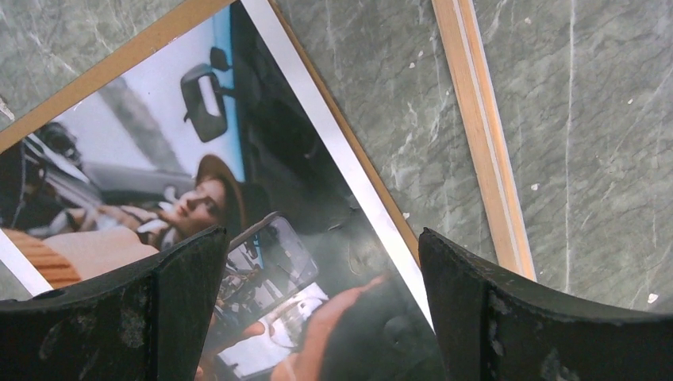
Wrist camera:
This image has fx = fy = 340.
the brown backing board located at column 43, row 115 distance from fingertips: 0.26 m
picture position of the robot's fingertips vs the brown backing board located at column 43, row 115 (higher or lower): lower
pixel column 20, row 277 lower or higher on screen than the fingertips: lower
